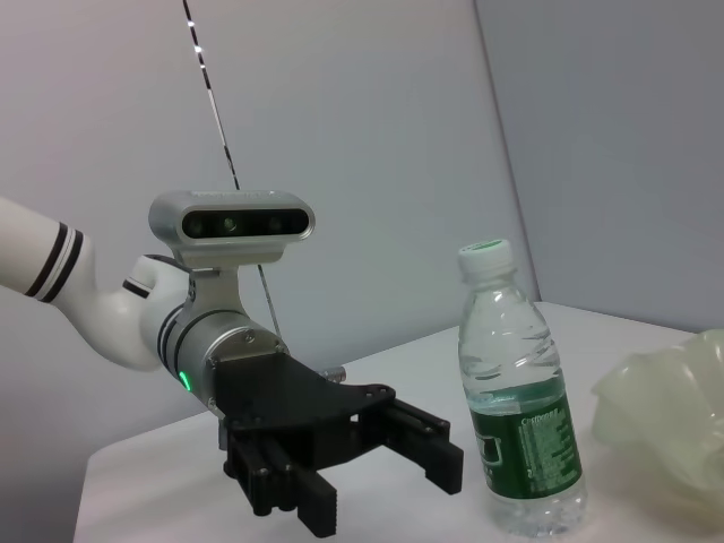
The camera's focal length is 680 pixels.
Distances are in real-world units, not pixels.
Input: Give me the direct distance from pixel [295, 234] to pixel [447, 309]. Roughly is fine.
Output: 0.55 meters
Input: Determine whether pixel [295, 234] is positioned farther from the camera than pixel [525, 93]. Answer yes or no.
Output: no
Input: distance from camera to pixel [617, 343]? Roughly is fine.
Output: 0.70 meters
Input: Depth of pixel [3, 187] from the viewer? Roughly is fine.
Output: 0.77 meters
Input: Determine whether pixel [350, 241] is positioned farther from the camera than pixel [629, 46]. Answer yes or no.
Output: yes
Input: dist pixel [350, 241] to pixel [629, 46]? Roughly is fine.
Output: 0.39 meters
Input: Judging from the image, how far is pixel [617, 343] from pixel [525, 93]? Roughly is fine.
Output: 0.32 meters
